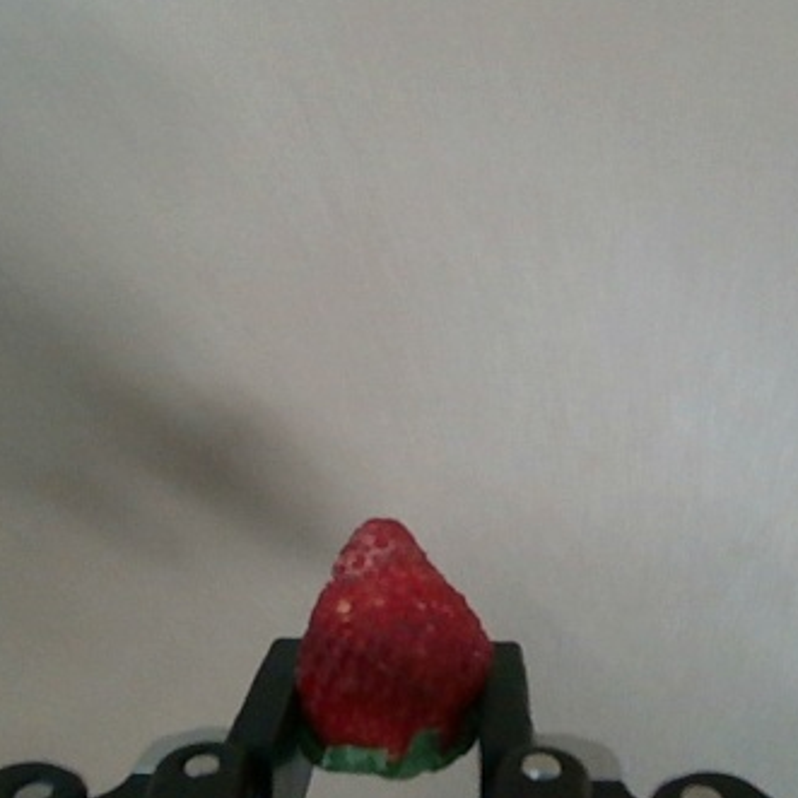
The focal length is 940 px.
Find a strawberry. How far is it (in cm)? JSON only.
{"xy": [389, 647], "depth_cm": 13.3}
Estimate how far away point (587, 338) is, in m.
0.224
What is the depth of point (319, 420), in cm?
21.7
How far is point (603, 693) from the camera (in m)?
0.239
